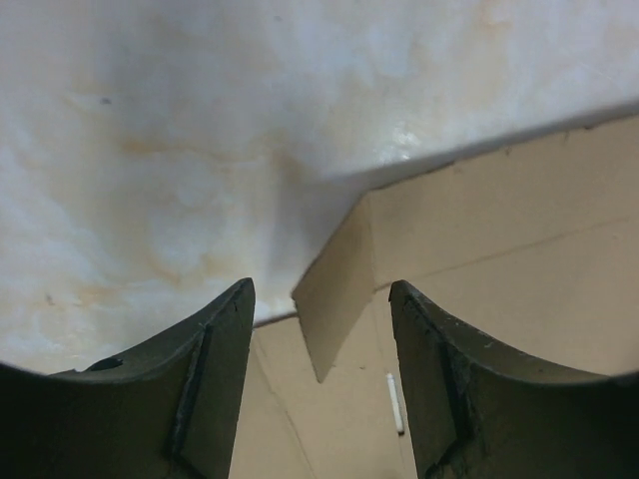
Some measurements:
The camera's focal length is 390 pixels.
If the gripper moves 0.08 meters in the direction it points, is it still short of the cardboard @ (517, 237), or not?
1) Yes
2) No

2) No

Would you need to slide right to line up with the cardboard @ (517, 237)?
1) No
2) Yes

2) Yes

